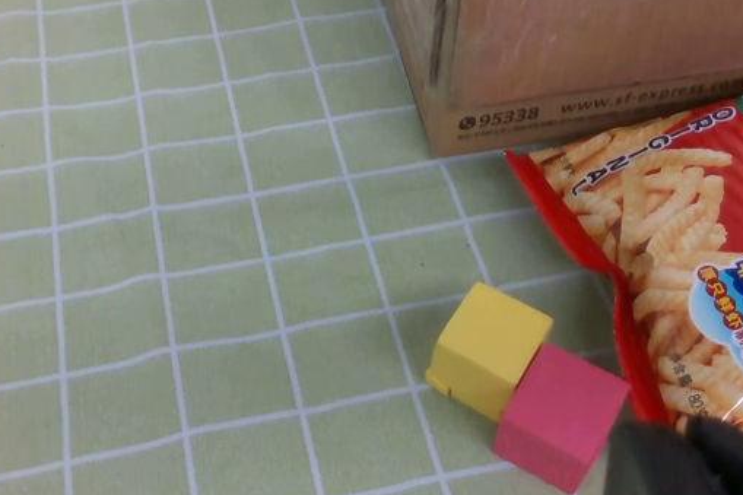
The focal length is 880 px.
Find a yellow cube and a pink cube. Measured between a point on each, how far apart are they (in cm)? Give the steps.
Yellow cube: pixel (494, 336), depth ~ 34.5 cm
Pink cube: pixel (561, 413), depth ~ 32.5 cm
Gap across the image ~ 3.4 cm
Depth gap = 34.5 - 32.5 = 2.0 cm
Total distance = sqrt(gap across the image**2 + depth gap**2) = sqrt(3.4**2 + 2.0**2) = 3.9 cm
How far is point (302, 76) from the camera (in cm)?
48.5
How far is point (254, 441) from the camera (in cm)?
35.9
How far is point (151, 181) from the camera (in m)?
0.442
